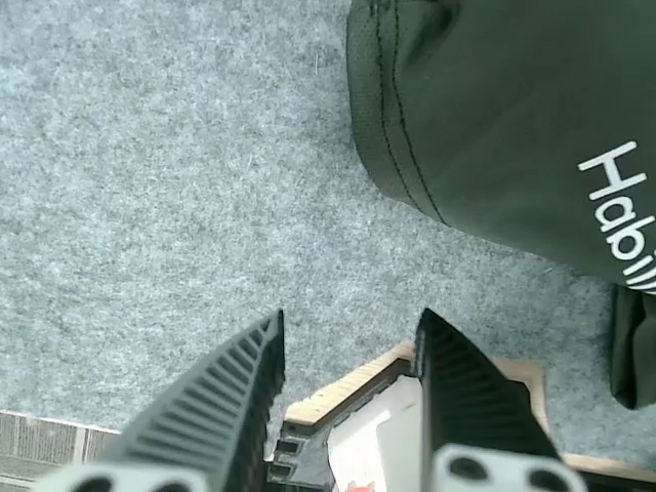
Input: quick q: pixel (51, 87) under 30cm from the cam? (Y/N)
Output: Y
Input: closer one? pixel (191, 235) / pixel (204, 47)
Output: Pixel (204, 47) is the nearer one.
Input: Judging from the image, how far is pixel (191, 235) from pixel (169, 74) in centimeters? Roughly is fine.
Output: Just about 6cm.
Input: How much further away from here is pixel (169, 74) than pixel (484, 377) in centimeters? Roughly is fine.
Output: Something like 6cm.
Input: Pixel (284, 136) — depth in centimeters? Roughly is fine.
Output: About 17cm.
Input: From the camera, how far is pixel (133, 110) in centimeters? Roughly is fine.
Output: 17cm or so.
